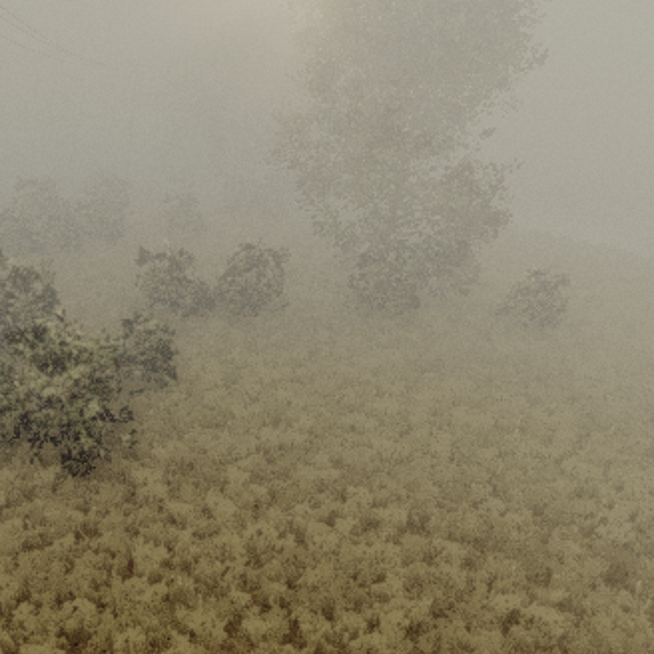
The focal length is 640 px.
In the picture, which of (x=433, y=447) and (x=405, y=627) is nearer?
(x=405, y=627)

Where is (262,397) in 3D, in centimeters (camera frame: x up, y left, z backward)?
(-204, 191, -1791)

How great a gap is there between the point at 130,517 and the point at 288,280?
19.8m

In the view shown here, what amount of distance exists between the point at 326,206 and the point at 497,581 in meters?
19.3

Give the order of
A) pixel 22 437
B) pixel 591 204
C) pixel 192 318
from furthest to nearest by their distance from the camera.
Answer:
1. pixel 591 204
2. pixel 192 318
3. pixel 22 437

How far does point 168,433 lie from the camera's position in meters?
15.2

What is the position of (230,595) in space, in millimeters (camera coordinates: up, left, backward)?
(-4372, 1583, -9889)

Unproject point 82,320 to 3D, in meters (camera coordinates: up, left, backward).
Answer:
(0.26, 9.13, -22.73)

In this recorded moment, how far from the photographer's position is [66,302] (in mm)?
24398

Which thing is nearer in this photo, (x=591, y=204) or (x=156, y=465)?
(x=156, y=465)

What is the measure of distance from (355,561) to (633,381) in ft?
45.8

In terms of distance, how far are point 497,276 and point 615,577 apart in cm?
2443

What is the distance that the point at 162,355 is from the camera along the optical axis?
1802cm

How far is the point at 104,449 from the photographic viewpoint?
42.3ft

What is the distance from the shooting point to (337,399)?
18751mm

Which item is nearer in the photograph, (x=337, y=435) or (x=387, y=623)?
(x=387, y=623)

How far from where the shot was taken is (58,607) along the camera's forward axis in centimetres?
955

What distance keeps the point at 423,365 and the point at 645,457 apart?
6.69 m

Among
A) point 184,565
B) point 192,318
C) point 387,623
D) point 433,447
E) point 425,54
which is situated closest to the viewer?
point 387,623

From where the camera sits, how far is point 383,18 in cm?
2777

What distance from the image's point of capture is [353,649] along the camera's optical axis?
9.26m
